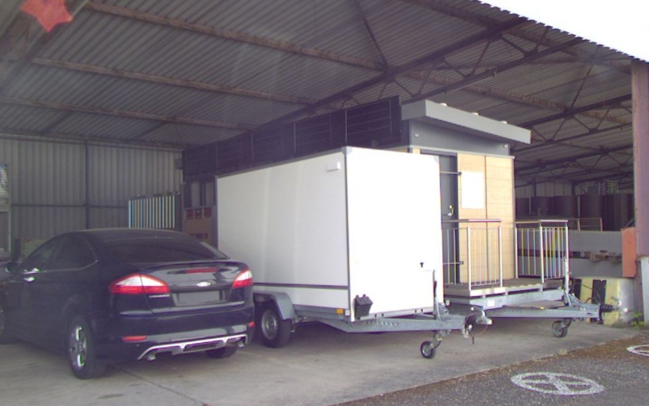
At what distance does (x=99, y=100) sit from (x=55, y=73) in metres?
2.07

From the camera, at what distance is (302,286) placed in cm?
813

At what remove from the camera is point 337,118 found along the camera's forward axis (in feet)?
35.2

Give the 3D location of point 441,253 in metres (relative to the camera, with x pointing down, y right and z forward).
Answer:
(0.61, 1.47, 8.26)

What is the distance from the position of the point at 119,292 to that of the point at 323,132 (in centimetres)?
561

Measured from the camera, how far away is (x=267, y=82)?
49.9 feet

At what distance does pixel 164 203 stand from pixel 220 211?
7826 mm

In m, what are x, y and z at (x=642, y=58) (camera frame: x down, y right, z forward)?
(-2.16, 4.94, 10.27)

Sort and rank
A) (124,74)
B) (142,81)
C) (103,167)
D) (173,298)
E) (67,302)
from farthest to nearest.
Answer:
(103,167), (142,81), (124,74), (67,302), (173,298)

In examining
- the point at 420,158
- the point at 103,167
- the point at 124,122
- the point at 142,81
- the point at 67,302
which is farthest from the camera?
the point at 103,167

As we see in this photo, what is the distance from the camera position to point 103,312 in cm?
623

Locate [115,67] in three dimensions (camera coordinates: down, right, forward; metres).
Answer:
(-2.68, -4.31, 13.48)

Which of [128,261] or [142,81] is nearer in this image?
[128,261]

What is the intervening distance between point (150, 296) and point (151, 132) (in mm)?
13777

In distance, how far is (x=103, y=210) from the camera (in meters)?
19.0

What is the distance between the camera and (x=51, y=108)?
15.9m

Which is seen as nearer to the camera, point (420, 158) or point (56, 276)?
point (56, 276)

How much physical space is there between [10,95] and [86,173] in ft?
13.7

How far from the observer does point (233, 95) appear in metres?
16.1

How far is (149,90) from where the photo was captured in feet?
49.6

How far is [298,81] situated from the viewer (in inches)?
610

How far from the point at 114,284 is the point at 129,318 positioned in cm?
36

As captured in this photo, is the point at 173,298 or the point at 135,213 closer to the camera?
the point at 173,298
